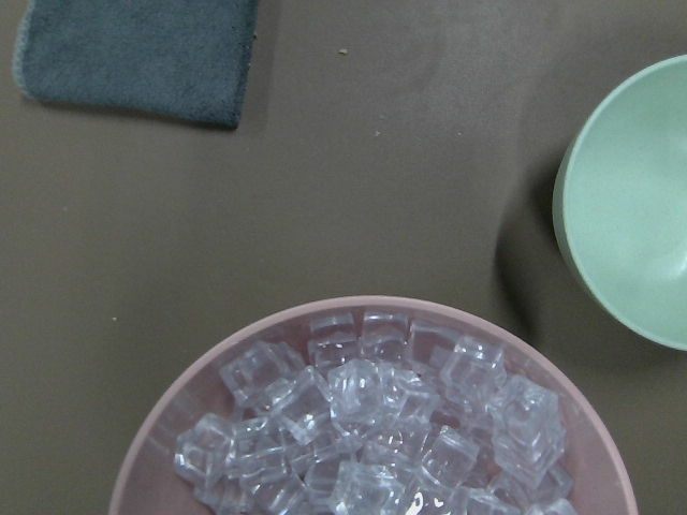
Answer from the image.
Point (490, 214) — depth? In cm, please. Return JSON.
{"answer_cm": 28.0}
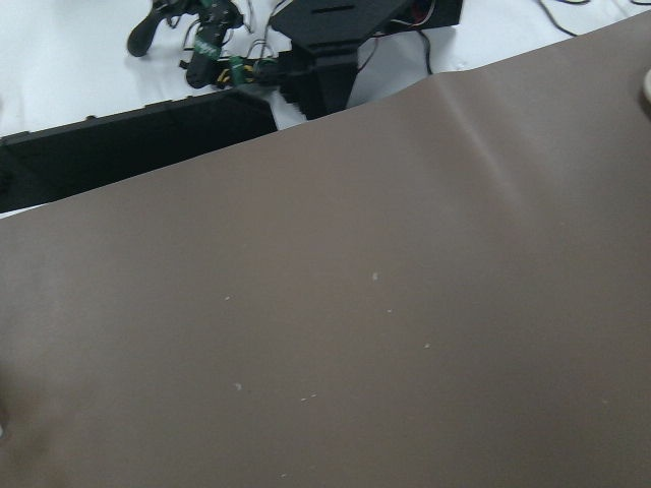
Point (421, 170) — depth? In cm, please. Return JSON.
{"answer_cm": 50.0}
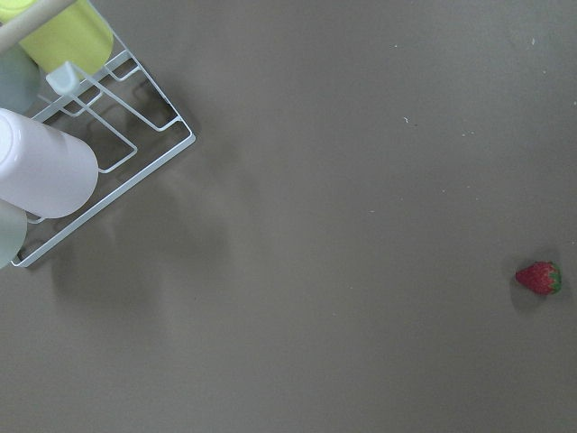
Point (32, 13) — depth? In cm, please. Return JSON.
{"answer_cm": 29.1}
